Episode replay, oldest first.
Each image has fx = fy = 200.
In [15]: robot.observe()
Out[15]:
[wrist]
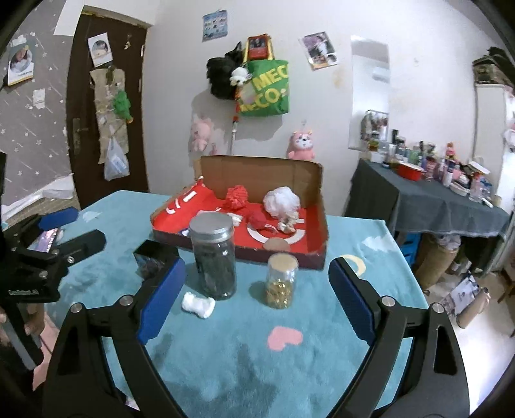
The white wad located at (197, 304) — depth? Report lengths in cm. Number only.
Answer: 24.6
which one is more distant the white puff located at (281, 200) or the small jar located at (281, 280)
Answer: white puff
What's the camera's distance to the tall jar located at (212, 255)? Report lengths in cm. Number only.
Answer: 23.7
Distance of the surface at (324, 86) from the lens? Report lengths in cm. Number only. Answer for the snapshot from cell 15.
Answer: 111.3
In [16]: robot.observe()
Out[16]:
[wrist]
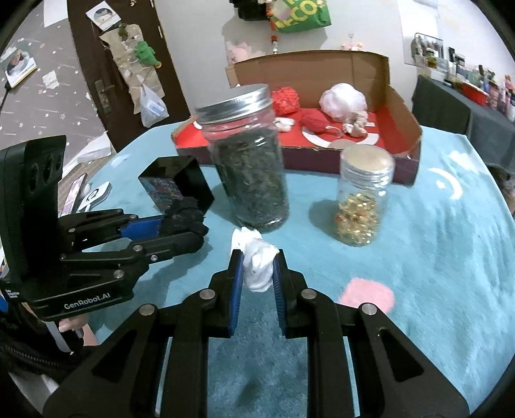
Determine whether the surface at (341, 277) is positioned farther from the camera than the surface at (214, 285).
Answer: yes
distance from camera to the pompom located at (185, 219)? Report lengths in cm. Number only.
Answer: 14.5
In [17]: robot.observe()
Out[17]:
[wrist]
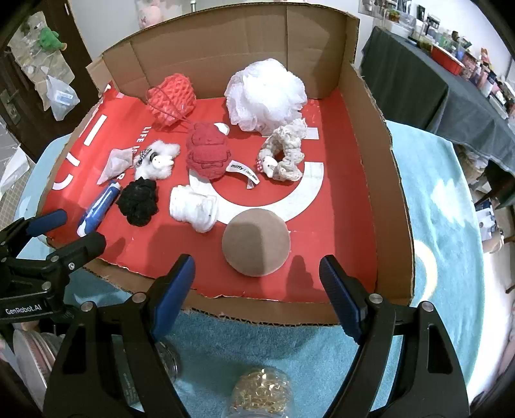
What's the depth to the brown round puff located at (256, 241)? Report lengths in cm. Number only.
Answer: 14.8
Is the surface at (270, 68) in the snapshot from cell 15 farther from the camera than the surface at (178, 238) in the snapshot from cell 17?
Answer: yes
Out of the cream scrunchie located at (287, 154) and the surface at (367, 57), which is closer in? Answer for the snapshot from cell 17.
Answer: cream scrunchie located at (287, 154)
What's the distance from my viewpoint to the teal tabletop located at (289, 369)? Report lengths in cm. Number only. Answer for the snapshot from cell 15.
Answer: 17.2
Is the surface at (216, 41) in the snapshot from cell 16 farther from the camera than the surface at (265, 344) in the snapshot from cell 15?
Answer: yes
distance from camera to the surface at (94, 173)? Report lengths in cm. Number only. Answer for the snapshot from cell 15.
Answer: 108.9
